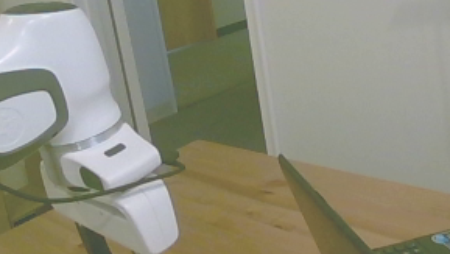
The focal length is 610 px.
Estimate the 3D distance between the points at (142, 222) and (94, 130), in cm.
10.1
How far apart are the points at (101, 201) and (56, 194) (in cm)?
9.5
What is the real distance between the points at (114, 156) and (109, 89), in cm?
6.8
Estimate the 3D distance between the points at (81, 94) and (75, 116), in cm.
2.2
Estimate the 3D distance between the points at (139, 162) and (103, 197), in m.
0.050
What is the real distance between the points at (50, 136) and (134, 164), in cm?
8.3
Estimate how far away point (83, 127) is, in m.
0.590
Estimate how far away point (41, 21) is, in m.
0.553
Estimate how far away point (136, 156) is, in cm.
59.6
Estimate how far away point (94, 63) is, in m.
0.588
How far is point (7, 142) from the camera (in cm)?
51.6
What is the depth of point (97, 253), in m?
0.708
